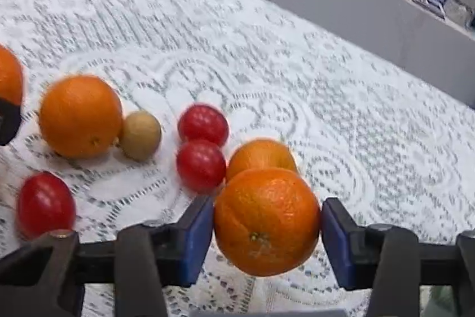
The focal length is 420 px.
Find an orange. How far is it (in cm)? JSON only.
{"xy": [267, 211], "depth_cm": 13.6}
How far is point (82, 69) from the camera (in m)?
0.281
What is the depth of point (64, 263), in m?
0.074
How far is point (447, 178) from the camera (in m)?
0.356
